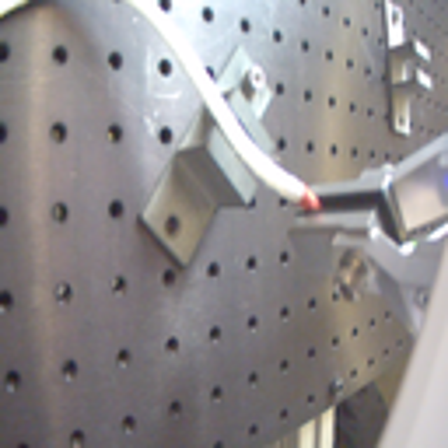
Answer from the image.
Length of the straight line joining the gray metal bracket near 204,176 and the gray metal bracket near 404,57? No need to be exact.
Approximately 22 cm.
